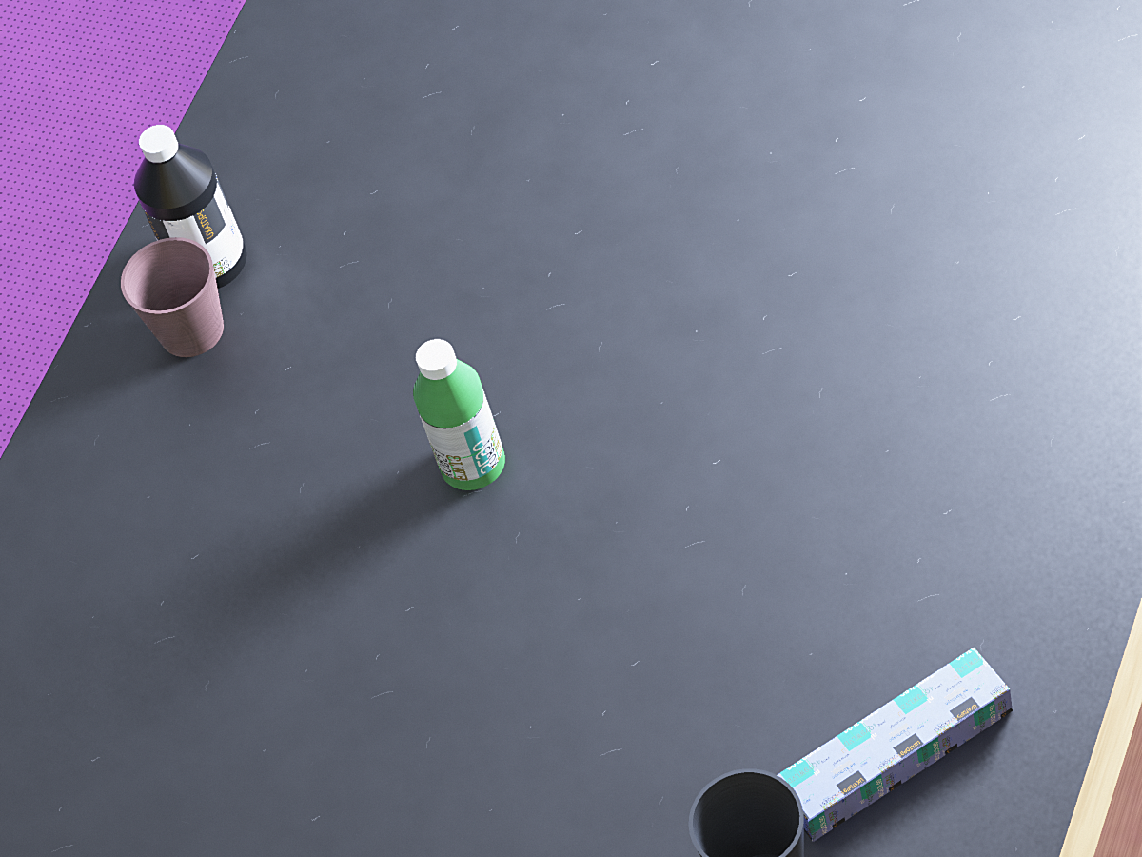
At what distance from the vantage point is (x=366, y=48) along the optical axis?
297.5 centimetres

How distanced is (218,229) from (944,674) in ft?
2.505

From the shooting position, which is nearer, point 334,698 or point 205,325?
point 334,698

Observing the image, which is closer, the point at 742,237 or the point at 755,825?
the point at 755,825

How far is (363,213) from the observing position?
286.4 centimetres

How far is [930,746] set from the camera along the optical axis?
2438mm

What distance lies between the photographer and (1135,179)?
8.989 feet

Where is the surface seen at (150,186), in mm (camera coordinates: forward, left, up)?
(2746, 356, 205)

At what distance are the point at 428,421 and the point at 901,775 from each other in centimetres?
47.8

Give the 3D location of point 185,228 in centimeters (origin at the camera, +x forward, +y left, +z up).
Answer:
(277.1, 33.0, 17.1)

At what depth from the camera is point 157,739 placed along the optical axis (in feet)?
8.503

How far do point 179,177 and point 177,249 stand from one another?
0.244 feet

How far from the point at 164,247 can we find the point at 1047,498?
78.5 cm

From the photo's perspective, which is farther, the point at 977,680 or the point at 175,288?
the point at 175,288

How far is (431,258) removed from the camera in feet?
9.258

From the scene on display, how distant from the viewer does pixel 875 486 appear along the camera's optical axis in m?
2.611

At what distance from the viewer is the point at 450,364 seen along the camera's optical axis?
2563 millimetres
